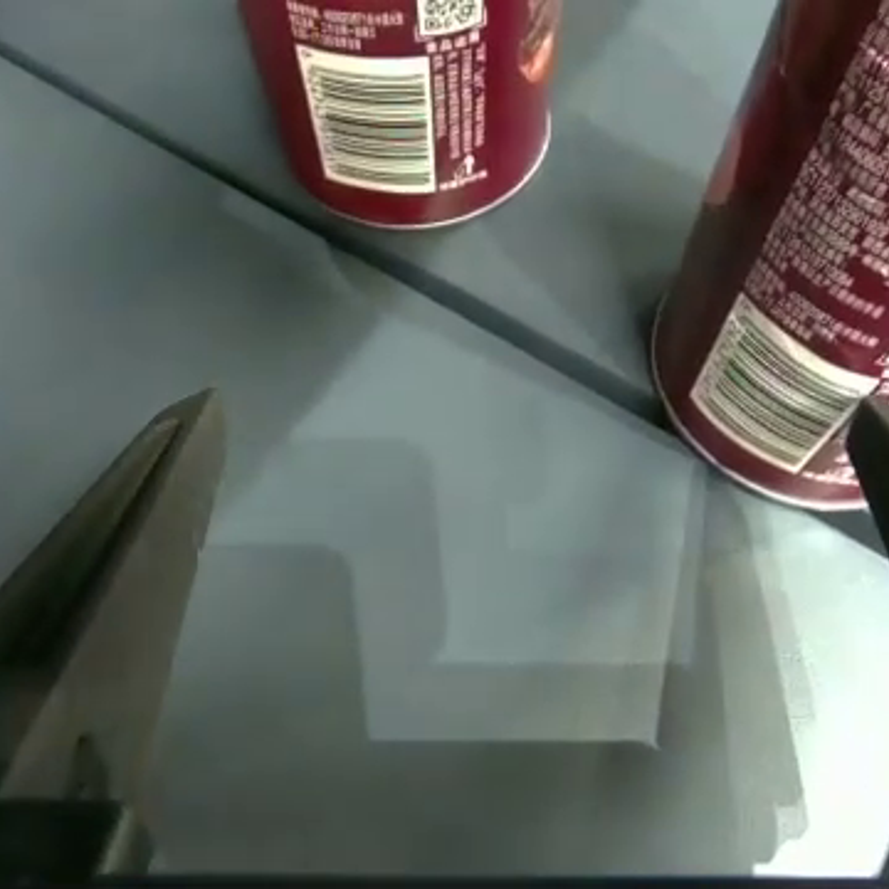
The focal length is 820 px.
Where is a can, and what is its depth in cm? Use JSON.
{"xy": [403, 77], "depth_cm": 14.9}
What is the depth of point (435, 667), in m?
0.15
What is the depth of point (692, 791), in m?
0.14
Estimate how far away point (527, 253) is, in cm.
18.9
